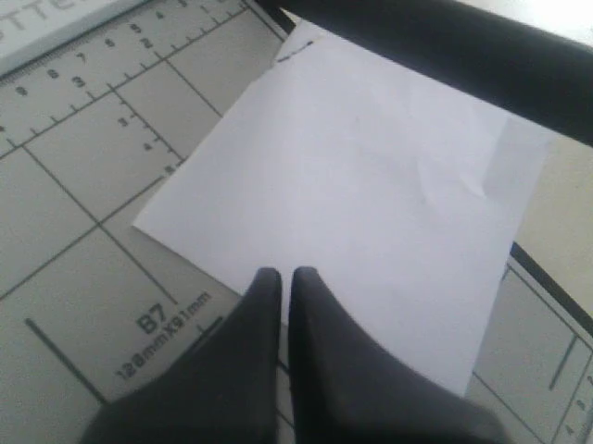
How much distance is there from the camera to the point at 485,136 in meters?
0.176

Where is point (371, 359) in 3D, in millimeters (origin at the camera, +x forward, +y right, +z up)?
(72, 12, -25)

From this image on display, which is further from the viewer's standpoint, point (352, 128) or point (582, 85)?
point (352, 128)

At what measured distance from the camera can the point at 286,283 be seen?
0.348 ft

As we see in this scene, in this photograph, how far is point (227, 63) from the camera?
6.10 inches

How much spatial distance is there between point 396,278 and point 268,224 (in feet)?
0.146

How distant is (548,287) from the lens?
162mm

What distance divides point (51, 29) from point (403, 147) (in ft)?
0.386

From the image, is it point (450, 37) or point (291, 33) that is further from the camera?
point (291, 33)

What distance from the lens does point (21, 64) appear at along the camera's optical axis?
0.430 ft

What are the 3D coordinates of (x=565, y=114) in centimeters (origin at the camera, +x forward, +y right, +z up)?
(12.1, 7.1, 2.3)

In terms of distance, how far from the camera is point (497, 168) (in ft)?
0.569

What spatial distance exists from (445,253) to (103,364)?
4.24 inches

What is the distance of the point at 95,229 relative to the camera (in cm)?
12.4

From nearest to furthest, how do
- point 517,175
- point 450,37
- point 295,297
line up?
point 295,297 → point 450,37 → point 517,175

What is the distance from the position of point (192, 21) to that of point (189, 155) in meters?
0.050

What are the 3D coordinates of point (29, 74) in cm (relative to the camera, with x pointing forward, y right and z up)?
(13.2, -7.6, 3.6)

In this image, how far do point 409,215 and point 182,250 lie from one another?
0.248ft

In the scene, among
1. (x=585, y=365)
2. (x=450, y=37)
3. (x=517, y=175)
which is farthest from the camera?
(x=517, y=175)

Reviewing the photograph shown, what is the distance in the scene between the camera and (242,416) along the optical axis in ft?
0.176

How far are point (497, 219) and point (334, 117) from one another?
0.227 ft

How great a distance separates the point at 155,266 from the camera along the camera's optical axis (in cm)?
12.5

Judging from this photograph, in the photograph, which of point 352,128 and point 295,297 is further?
point 352,128
